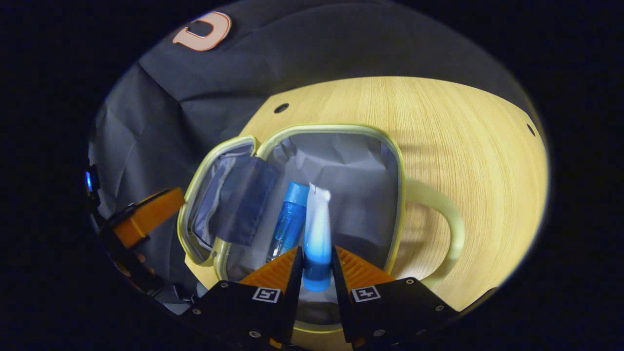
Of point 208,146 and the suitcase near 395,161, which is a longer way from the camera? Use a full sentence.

Between point 208,146 and the suitcase near 395,161, the greater distance from the camera belongs to point 208,146.

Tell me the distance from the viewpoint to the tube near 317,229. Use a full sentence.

The distance between the lens and the tube near 317,229 is 13.2 centimeters.

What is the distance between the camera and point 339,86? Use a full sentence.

The depth of point 339,86 is 36.7 centimeters.

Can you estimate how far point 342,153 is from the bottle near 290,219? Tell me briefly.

Straight-line distance, the bottle near 290,219 to point 342,153: 13.0 centimeters.

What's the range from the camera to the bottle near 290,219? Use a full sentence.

The camera sees the bottle near 290,219 at a depth of 19.9 centimeters.

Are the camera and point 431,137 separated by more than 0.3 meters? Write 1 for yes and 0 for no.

0

